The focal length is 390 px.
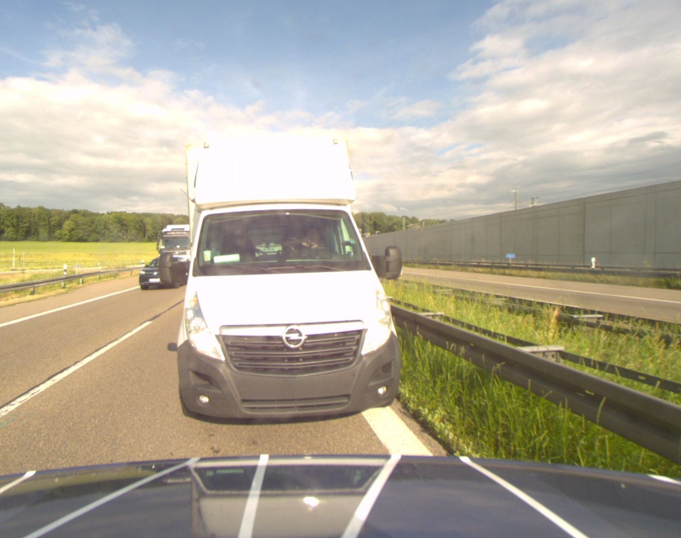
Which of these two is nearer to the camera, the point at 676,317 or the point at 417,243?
the point at 676,317

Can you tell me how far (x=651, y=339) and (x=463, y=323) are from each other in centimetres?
220

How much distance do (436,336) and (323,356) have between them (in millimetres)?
2263

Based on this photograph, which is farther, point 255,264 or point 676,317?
point 676,317

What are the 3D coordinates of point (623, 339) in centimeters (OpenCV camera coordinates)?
(321, 82, 538)

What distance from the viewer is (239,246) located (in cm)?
502

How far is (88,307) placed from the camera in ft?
41.0

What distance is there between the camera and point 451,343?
4274 mm

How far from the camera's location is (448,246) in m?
53.9

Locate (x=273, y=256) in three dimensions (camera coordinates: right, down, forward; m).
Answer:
(-0.94, -0.17, 5.12)

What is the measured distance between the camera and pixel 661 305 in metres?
14.6

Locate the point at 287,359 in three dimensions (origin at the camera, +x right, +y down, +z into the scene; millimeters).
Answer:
(-432, 684, 2954)

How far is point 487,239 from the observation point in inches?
1802

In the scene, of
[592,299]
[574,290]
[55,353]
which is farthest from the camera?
[574,290]

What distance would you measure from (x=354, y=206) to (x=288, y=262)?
47.1 inches

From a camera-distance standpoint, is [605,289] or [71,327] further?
[605,289]

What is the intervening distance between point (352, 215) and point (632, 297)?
1624 cm

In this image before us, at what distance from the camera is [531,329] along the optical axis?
623cm

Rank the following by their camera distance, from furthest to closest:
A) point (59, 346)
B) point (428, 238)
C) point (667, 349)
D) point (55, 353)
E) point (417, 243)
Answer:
point (417, 243) → point (428, 238) → point (59, 346) → point (55, 353) → point (667, 349)

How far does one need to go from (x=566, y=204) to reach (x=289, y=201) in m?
36.1

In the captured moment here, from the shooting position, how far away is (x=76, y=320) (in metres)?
9.70

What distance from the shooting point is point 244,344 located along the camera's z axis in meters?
2.93

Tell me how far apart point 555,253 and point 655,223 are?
840cm
